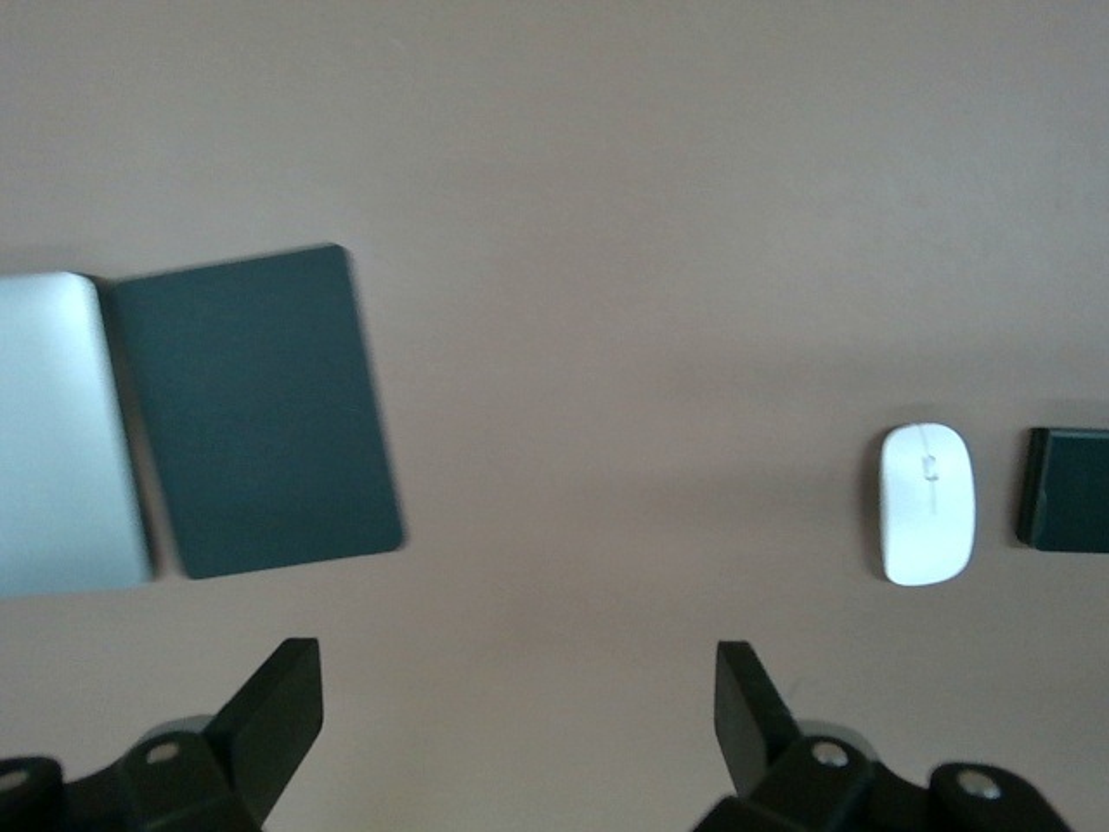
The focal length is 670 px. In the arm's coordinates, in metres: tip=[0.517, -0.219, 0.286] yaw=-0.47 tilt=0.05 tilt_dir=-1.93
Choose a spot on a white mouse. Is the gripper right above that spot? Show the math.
White mouse: pixel (926, 460)
Going straight down, the gripper lands at: (542, 454)
Gap right in the picture: about 0.251 m
Gap up in the picture: about -0.006 m
Picture right, in the arm's axes = (cos(yaw), sin(yaw)) = (cos(-0.47), sin(-0.47)) = (0.892, -0.453)
Picture up, in the arm's axes = (-sin(yaw), cos(yaw)) = (0.453, 0.892)
Move = gap right * picture right + gap up * picture up = 0.251 * (0.892, -0.453) + (-0.006) * (0.453, 0.892) = (0.221, -0.119) m
Goal = tip + move = (0.517, -0.219) + (0.221, -0.119) = (0.738, -0.338) m
Length of the move = sqrt(0.221^2 + (-0.119)^2) = 0.251 m
Lined up (within 0.02 m)? 0.251 >= 0.02, so no
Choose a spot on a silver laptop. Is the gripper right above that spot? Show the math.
Silver laptop: pixel (71, 520)
Going straight down, the gripper lands at: (542, 454)
Gap right in the picture: about -0.320 m
Gap up in the picture: about -0.038 m
Picture right, in the arm's axes = (cos(yaw), sin(yaw)) = (cos(-0.47), sin(-0.47)) = (0.892, -0.453)
Picture up, in the arm's axes = (-sin(yaw), cos(yaw)) = (0.453, 0.892)
Move = gap right * picture right + gap up * picture up = -0.320 * (0.892, -0.453) + (-0.038) * (0.453, 0.892) = (-0.303, 0.111) m
Goal = tip + move = (0.517, -0.219) + (-0.303, 0.111) = (0.214, -0.108) m
Length of the move = sqrt((-0.303)^2 + 0.111^2) = 0.323 m
Lined up (within 0.02 m)? 0.323 >= 0.02, so no
